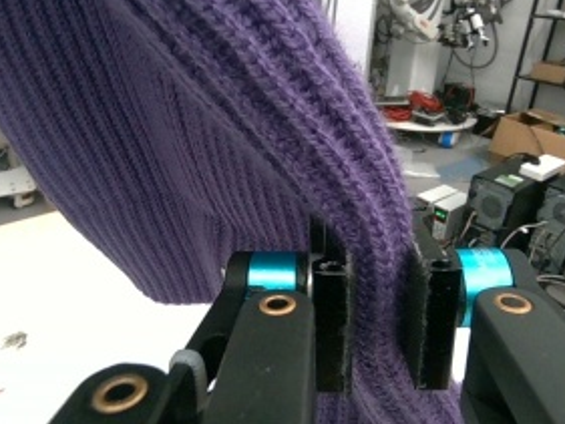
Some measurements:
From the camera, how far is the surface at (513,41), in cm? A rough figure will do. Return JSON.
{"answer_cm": 293}
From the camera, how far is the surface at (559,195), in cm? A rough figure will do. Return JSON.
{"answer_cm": 148}
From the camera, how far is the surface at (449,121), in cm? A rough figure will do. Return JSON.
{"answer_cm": 291}
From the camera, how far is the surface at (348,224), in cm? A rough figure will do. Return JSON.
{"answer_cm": 8}
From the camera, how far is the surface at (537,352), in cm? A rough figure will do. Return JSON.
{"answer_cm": 6}
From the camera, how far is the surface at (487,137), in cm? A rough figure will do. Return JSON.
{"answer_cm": 303}
